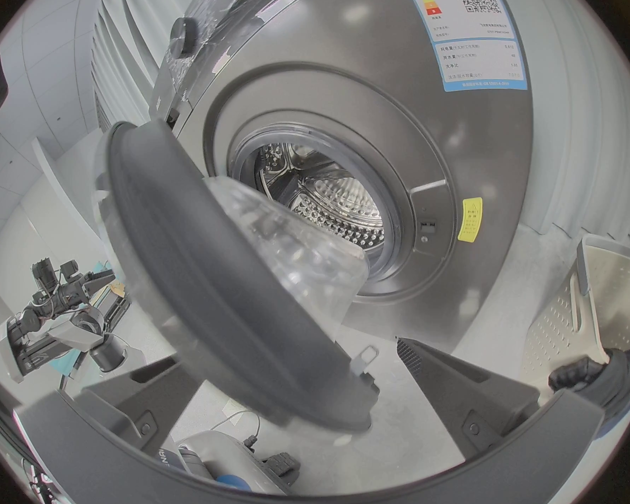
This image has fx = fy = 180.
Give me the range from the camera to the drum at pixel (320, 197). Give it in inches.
Roughly 24 inches from the viewpoint.
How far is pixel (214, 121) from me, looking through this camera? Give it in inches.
Estimated at 9 inches.
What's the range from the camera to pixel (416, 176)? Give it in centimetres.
16 centimetres, roughly.
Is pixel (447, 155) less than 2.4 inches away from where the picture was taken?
No.
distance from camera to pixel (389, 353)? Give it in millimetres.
Its depth is about 503 millimetres.
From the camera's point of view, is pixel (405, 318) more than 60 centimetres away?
No.
